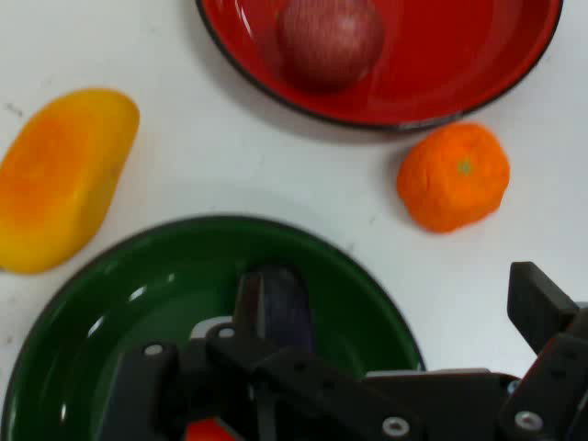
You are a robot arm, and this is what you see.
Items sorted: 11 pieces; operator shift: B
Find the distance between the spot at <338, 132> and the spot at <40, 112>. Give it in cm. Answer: ~18 centimetres
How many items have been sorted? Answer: 11 pieces
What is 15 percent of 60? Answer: 9
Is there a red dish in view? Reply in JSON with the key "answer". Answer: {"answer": "yes"}
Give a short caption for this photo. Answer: A robot gripper reaches over colorful dishes and fruit on a white table.
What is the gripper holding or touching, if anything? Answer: The gripper is over the green dish, near a dark purple object, but it's unclear whether it is touching it.
